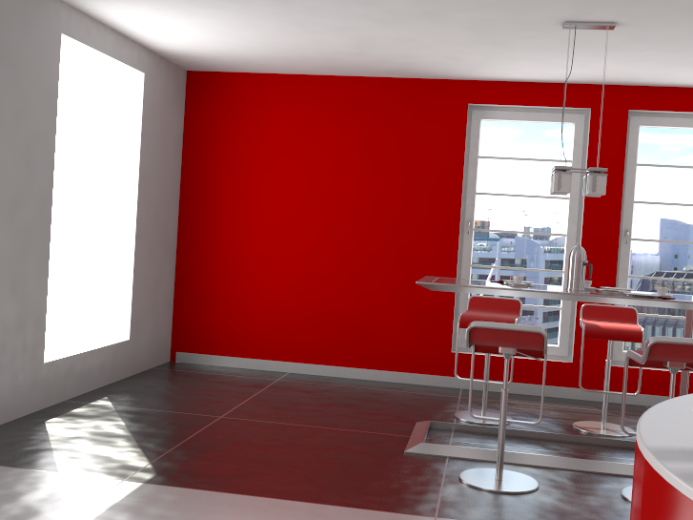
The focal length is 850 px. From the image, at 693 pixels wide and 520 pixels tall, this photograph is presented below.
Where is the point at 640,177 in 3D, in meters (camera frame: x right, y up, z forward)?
(2.44, 0.68, 7.01)

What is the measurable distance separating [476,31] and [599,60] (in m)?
1.16

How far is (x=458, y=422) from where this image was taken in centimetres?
584

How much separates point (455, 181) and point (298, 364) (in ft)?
6.80

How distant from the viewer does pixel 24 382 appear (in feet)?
17.1

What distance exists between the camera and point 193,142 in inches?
296

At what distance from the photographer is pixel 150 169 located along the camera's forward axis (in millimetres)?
6873

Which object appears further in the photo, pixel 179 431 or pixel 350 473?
pixel 179 431

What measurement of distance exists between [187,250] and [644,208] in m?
3.95

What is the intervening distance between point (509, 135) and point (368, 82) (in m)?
1.28

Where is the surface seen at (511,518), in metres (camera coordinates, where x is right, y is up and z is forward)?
(0.76, -1.18, 3.88)

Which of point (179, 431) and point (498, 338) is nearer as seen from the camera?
point (498, 338)

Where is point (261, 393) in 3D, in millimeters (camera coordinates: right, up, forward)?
(-642, -1010, 6405)

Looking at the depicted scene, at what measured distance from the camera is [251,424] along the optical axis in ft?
17.7

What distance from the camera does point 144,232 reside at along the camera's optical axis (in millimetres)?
6847

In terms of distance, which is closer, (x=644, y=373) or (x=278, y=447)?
(x=278, y=447)

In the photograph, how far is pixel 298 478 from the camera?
4.29 metres

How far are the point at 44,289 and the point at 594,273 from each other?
4.27 m

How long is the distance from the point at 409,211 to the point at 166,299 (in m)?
2.26

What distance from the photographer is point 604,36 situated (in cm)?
536

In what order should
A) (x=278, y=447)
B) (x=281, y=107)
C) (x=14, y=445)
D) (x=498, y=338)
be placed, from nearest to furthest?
1. (x=498, y=338)
2. (x=14, y=445)
3. (x=278, y=447)
4. (x=281, y=107)

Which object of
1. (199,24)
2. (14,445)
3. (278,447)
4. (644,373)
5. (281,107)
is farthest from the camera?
(281,107)

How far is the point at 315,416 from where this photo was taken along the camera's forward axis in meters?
5.74
